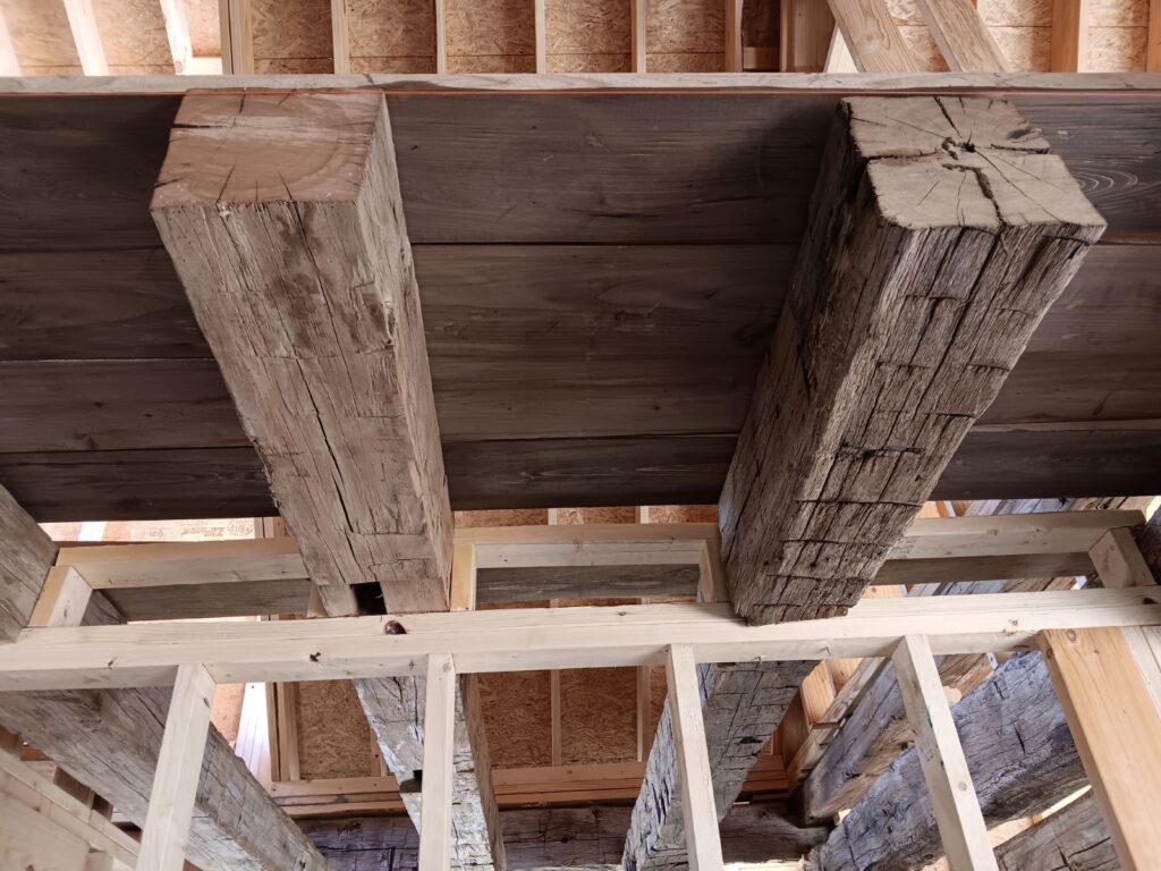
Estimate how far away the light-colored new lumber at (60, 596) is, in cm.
164.0
